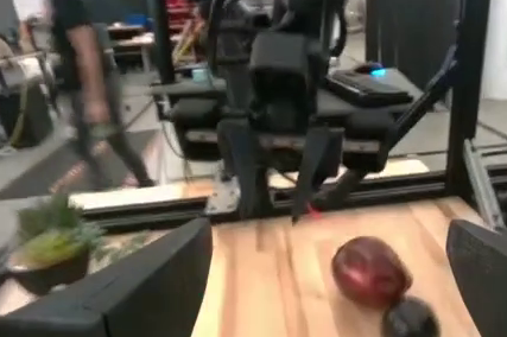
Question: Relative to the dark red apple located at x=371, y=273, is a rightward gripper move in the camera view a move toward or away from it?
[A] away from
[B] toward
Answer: B

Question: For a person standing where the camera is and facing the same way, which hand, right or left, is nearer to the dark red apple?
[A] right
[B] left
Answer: A

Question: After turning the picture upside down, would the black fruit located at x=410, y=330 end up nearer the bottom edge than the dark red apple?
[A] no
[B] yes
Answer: A

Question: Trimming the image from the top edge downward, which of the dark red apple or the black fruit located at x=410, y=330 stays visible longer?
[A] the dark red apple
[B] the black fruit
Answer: B

